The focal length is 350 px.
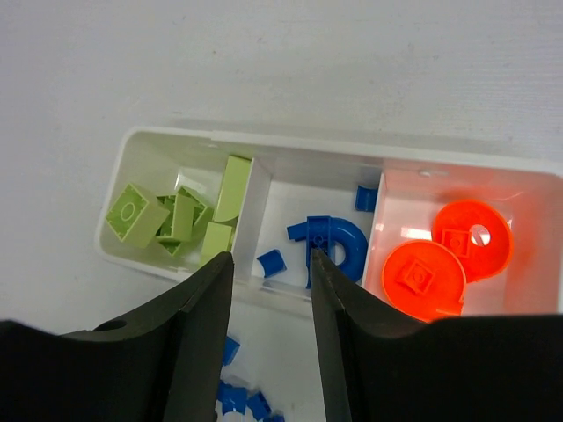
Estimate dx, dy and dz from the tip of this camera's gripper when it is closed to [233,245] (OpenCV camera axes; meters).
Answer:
(-0.027, 0.002, 0.078)

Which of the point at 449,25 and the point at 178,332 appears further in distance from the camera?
the point at 449,25

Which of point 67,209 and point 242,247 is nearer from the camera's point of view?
point 242,247

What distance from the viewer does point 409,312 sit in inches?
8.10

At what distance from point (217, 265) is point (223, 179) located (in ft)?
0.416

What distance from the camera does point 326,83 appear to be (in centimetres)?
27.6

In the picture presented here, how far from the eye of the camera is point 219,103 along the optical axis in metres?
0.304

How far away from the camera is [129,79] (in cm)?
34.4

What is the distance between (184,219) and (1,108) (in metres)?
0.328

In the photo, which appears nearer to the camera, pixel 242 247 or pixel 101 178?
pixel 242 247

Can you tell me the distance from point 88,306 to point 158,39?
263 mm

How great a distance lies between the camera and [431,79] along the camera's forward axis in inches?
9.83

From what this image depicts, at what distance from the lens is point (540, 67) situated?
0.749ft

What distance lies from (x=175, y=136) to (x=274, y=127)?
0.266 ft

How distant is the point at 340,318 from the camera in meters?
0.077

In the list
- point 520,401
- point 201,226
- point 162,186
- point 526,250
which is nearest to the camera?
point 520,401

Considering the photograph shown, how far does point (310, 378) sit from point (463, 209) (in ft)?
0.489

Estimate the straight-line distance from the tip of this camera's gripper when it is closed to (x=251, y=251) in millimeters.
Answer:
107

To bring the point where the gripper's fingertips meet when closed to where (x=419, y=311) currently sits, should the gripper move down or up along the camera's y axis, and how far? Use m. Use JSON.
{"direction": "down", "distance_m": 0.039}

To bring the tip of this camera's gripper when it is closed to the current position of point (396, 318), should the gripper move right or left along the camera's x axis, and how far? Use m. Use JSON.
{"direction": "right", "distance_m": 0.030}

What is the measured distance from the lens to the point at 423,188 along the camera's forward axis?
0.709 feet

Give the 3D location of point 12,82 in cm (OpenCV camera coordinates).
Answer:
(-31.8, -15.4, 40.4)

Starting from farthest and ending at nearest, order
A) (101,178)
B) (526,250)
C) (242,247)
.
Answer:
(101,178) > (242,247) > (526,250)

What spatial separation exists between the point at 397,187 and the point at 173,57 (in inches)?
9.70

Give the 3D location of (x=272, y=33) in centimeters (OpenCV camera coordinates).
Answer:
(-1.0, -15.6, 30.1)

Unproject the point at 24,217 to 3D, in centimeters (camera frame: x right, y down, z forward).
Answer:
(-26.8, 0.4, 35.5)

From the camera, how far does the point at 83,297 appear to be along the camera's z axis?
31.2 cm
